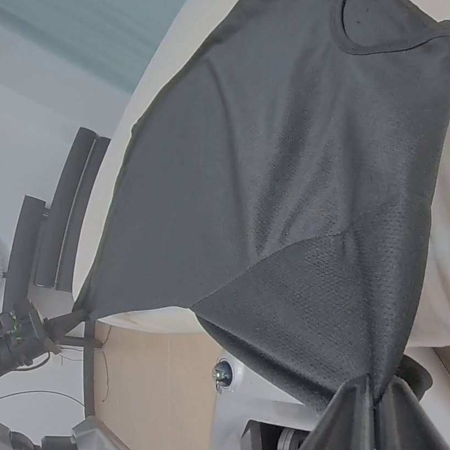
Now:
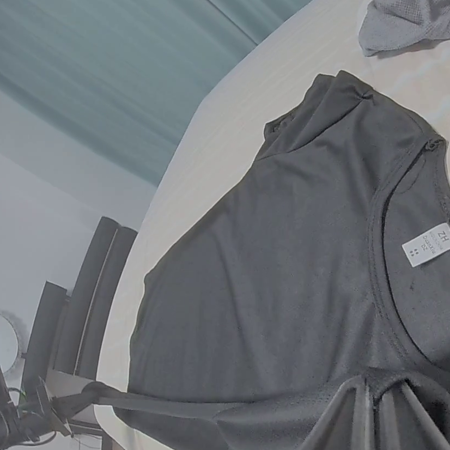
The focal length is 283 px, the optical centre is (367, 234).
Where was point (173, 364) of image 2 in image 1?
[152, 185]
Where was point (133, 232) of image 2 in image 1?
[108, 140]
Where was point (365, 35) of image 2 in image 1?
out of view
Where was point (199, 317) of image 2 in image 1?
[180, 135]
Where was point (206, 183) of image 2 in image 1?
[193, 50]
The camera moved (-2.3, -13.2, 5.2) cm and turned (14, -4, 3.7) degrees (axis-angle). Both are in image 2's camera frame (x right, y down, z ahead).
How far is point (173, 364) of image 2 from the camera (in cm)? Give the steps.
Match in image 1: (152, 185)
Lens distortion: too large to triangulate
Estimated depth ≈ 30.1 cm
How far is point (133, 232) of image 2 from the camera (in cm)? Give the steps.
Match in image 1: (108, 140)
Lens distortion: too large to triangulate
Estimated depth ≈ 186.6 cm
